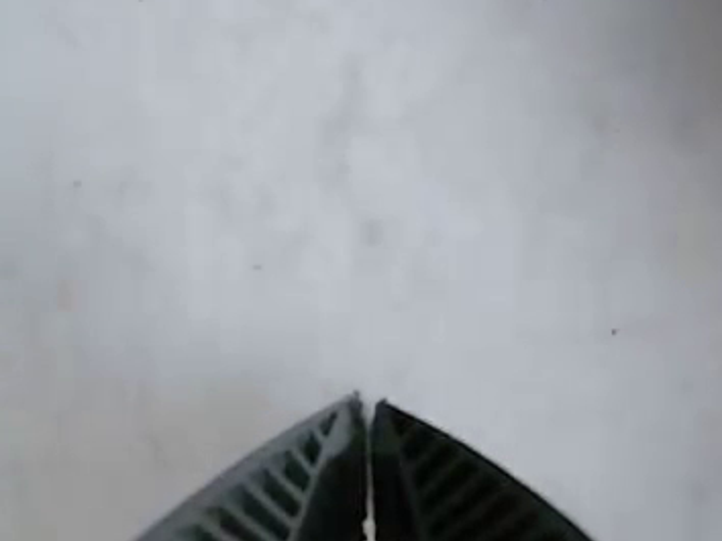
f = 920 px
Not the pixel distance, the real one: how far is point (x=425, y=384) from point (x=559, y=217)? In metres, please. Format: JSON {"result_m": 0.040}
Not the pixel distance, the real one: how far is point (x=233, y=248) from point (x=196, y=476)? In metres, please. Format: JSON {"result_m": 0.045}
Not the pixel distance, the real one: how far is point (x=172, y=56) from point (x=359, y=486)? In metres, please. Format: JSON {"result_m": 0.118}
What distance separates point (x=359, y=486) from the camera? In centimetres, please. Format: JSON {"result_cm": 12.1}
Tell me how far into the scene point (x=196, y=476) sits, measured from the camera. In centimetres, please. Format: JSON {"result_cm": 17.8}
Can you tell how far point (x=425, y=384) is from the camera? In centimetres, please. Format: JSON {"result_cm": 17.1}
